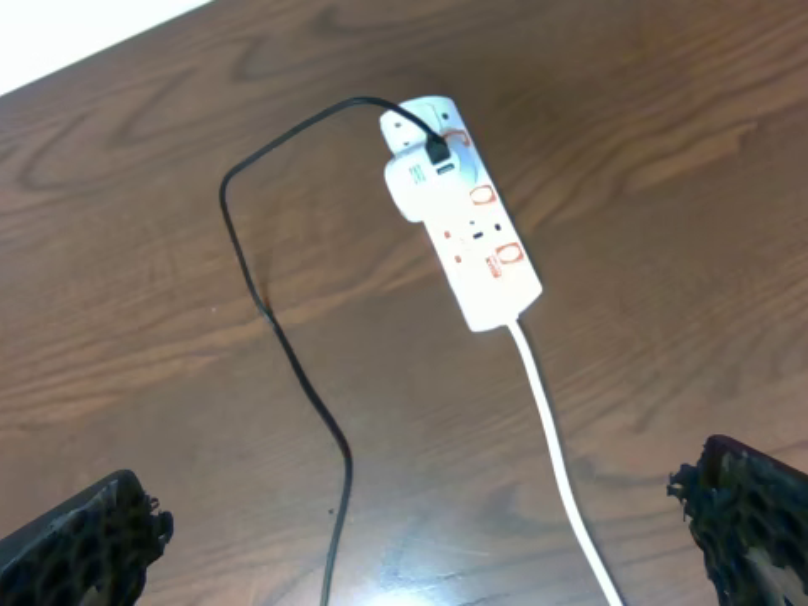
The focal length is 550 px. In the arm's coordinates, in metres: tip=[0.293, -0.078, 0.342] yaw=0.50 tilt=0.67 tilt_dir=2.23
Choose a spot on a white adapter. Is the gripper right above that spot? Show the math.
White adapter: at (446, 196)
Spot straight below the gripper: (460, 446)
Offset right in the image ≈ -0.005 m
Offset up in the image ≈ 0.194 m
Image right, in the arm's axes = (cos(yaw), sin(yaw)) = (cos(0.50), sin(0.50)) = (0.878, 0.479)
Image up, in the arm's axes = (-sin(yaw), cos(yaw)) = (-0.479, 0.878)
Move = offset right × image right + offset up × image up = -0.005 × (0.878, 0.479) + 0.194 × (-0.479, 0.878) = (-0.097, 0.168) m
Goal = tip + move = (0.293, -0.078) + (-0.097, 0.168) = (0.196, 0.090) m
Length of the move = √((-0.097)² + 0.168²) = 0.194 m
Lined up (within 0.02 m)? 0.194 ≥ 0.02, so no
